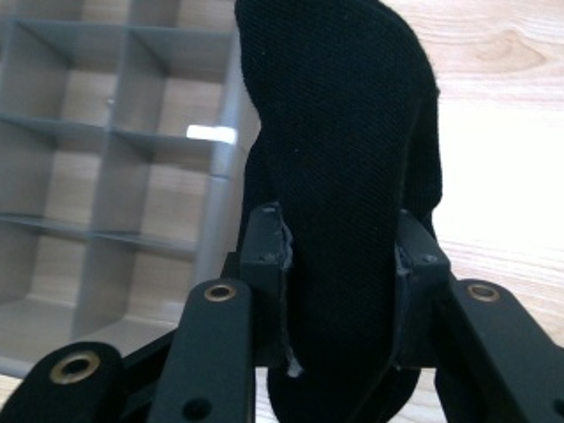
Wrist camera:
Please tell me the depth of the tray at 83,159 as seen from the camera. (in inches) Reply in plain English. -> The tray at 83,159 sits about 10.5 inches away.
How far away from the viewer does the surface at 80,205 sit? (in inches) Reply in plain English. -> The camera is 10.5 inches from the surface at 80,205.
